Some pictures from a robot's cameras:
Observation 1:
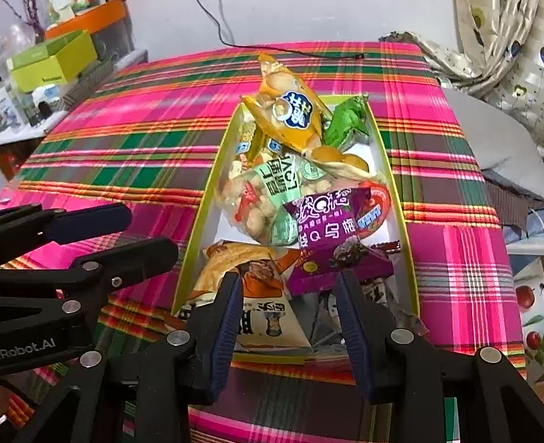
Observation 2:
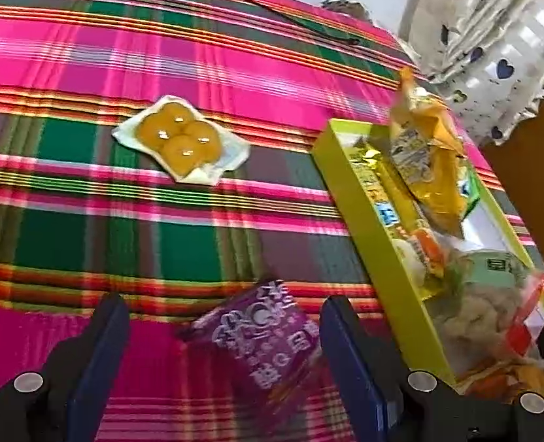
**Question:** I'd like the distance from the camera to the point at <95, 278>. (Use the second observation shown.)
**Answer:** ~0.185 meters

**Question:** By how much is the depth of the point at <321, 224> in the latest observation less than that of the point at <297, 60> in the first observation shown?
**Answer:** 0.234 meters

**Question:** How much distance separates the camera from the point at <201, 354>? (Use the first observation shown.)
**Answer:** ~0.077 meters

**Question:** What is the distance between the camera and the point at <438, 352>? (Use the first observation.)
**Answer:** ~0.068 meters

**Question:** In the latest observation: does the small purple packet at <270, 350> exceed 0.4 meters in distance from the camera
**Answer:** no

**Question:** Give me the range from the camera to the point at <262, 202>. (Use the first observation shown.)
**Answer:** ~0.206 meters

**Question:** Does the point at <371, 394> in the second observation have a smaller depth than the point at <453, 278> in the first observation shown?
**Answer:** yes

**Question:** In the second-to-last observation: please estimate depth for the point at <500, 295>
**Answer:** ~0.175 meters

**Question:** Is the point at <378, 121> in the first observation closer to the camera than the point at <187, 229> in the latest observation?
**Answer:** no

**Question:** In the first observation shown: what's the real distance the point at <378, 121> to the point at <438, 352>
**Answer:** ~0.320 meters

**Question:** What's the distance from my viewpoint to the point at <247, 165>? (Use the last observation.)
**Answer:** ~0.276 meters

